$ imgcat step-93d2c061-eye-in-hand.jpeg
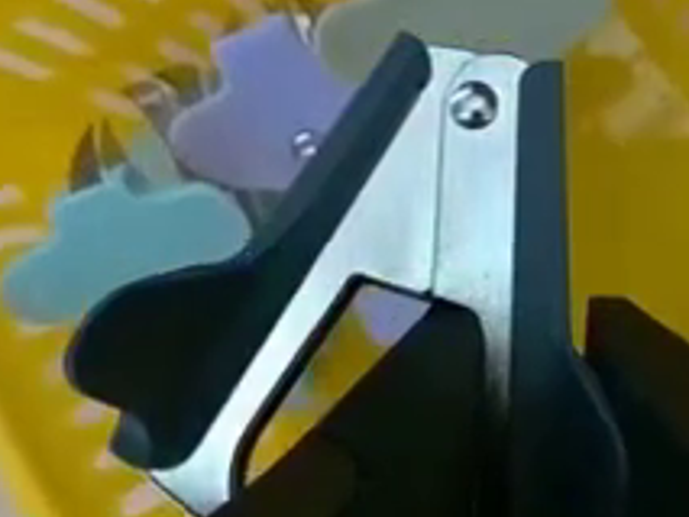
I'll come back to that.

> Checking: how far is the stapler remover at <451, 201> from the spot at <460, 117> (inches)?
0.4 in
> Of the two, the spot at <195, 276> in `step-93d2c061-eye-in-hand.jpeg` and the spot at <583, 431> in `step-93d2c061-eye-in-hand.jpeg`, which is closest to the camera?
The spot at <583, 431> in `step-93d2c061-eye-in-hand.jpeg`
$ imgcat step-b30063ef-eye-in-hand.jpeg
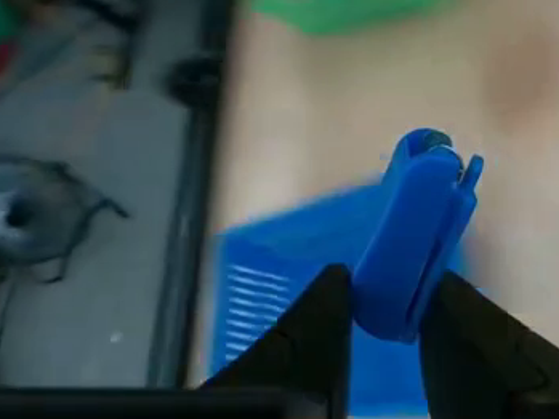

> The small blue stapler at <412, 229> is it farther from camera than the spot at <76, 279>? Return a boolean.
False
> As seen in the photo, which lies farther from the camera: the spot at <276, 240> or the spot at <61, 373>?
The spot at <61, 373>
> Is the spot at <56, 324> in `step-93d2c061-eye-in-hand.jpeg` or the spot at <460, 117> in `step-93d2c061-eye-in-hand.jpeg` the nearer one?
The spot at <460, 117> in `step-93d2c061-eye-in-hand.jpeg`
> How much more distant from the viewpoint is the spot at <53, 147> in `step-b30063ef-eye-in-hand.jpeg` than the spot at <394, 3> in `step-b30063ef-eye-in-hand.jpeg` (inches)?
106.6 in
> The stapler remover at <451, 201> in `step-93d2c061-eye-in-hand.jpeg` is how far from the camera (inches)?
4.3 in
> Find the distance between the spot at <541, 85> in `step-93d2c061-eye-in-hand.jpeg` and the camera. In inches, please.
4.3 in
